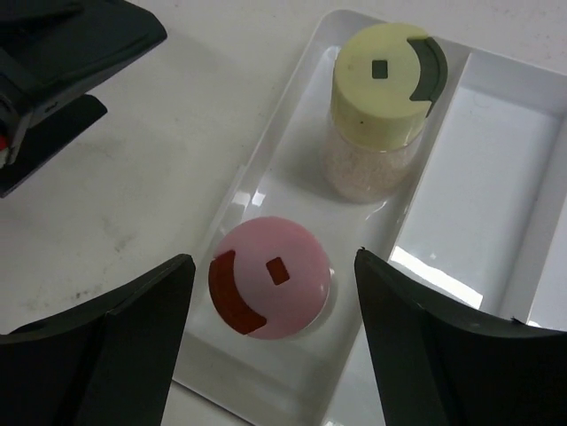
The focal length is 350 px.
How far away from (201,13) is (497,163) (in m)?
0.266

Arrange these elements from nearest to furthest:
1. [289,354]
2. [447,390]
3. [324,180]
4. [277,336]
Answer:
[447,390]
[277,336]
[289,354]
[324,180]

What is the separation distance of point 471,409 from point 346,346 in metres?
0.170

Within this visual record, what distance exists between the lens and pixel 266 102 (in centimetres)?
27.2

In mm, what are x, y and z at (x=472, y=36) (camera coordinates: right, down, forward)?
(145, -139, 266)

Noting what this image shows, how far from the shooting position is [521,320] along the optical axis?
20.1 centimetres

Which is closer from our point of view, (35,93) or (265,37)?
(35,93)

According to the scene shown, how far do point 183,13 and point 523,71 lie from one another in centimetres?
26.7

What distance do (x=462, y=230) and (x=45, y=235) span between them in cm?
30.7

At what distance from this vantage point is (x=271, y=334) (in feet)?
0.439

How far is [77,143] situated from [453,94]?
0.943ft

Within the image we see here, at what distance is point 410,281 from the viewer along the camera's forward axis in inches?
4.16

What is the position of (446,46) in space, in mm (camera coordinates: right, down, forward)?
(108, -113, 231)

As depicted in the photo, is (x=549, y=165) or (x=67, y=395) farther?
(x=549, y=165)

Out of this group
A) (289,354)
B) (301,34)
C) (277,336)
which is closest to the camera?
(277,336)

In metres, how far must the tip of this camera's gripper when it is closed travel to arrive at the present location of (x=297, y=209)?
0.102

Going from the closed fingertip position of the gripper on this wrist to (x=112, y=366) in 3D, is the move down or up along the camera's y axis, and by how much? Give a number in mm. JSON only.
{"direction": "down", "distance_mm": 17}

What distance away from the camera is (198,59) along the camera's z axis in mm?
287

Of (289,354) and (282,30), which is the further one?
(282,30)

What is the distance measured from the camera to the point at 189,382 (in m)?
0.230

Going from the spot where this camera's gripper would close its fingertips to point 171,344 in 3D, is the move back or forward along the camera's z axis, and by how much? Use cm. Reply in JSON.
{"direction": "back", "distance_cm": 2.6}

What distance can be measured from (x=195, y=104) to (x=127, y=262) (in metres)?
0.133

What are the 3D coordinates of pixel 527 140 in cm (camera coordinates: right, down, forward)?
(17.0, -5.3, 24.2)

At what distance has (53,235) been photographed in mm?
265

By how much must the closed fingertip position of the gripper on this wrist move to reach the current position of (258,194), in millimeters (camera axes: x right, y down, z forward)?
(-14, -35, 104)

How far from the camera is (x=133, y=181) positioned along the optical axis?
0.268 meters

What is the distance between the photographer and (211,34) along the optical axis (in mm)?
291
